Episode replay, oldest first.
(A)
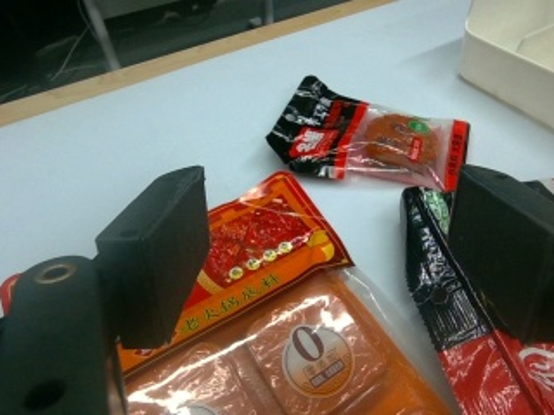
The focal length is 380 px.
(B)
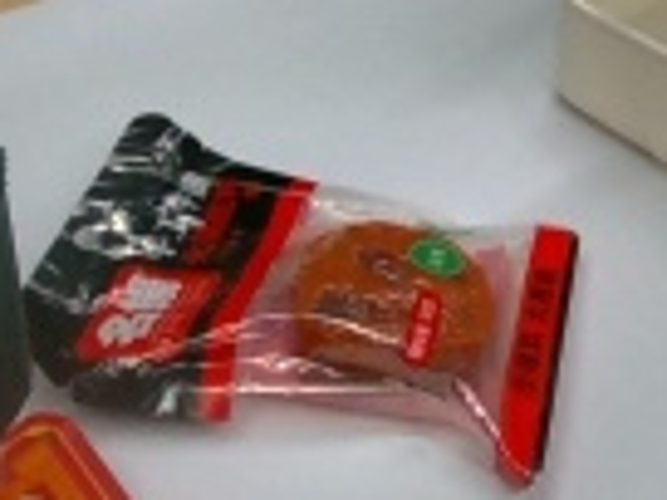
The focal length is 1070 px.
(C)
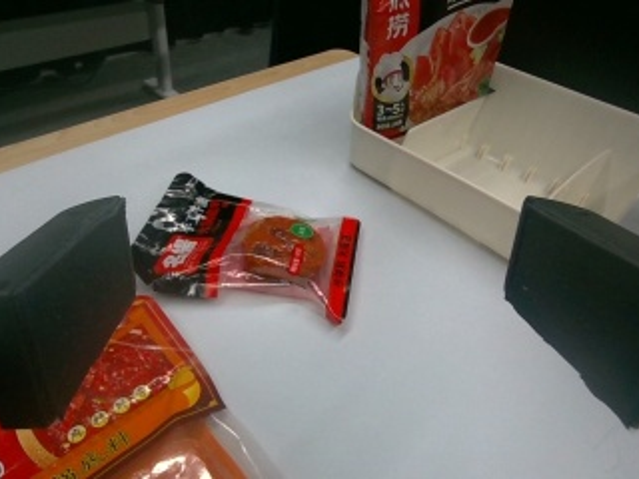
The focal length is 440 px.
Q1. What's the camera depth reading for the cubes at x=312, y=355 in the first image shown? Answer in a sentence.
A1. That's 18.2 centimetres.

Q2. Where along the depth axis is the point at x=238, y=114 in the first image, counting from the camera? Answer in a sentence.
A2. It's roughly 35.0 centimetres from the lens.

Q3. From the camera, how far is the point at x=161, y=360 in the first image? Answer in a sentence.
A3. I'd say 18.8 centimetres.

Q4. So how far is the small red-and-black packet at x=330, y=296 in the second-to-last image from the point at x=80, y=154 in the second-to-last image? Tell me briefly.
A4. approx 12.7 centimetres

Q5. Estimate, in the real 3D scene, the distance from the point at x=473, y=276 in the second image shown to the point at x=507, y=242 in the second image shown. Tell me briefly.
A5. Just about 2.9 centimetres.

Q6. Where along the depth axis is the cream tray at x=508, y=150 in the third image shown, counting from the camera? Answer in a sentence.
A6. The camera is 43.9 centimetres from the cream tray at x=508, y=150 in the third image shown.

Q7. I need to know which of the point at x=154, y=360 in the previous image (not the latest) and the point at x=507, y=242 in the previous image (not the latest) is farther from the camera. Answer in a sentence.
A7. That would be the point at x=507, y=242 in the previous image (not the latest).

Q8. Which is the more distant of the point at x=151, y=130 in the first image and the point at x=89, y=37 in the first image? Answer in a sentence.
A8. The point at x=89, y=37 in the first image lies farther out.

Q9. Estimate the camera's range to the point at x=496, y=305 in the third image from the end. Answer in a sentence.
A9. Its depth is about 8.4 centimetres.

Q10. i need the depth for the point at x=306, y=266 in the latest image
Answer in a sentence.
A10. I'd say 29.1 centimetres.

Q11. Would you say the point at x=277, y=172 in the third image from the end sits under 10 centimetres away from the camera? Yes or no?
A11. no

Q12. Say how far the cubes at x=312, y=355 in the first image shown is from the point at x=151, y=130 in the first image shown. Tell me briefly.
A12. Around 24.6 centimetres, point to point.

